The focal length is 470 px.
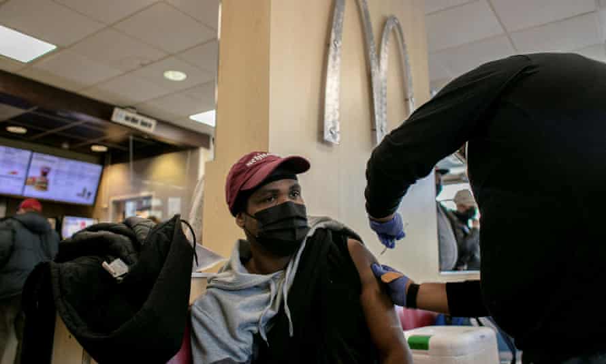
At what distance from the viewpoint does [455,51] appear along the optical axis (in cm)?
458

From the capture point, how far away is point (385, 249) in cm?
252

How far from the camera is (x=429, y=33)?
4.23 metres

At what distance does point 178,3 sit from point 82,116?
2.76m

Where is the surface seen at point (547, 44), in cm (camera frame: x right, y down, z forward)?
(232, -130, 445)

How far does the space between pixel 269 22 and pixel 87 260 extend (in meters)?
1.34

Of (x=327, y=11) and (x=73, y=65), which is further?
(x=73, y=65)

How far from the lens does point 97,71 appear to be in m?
4.83

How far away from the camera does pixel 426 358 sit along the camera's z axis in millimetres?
2020

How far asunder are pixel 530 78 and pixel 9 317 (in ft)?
14.2

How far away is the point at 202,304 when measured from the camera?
1526mm

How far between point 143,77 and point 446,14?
3106mm

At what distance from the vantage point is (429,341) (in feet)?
6.66

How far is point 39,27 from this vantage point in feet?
13.0

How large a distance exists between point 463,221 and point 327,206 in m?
2.01

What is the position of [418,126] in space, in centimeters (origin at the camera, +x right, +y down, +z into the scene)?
(26, -13, 106)

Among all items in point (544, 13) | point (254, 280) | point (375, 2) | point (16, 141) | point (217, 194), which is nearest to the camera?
point (254, 280)

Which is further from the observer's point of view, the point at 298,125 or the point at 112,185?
the point at 112,185

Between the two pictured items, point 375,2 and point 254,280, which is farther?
point 375,2

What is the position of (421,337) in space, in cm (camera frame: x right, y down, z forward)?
(52, 69, 208)

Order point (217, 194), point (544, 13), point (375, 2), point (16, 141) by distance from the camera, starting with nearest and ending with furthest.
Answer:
point (217, 194) < point (375, 2) < point (544, 13) < point (16, 141)

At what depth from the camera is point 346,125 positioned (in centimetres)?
260

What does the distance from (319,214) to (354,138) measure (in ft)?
2.02
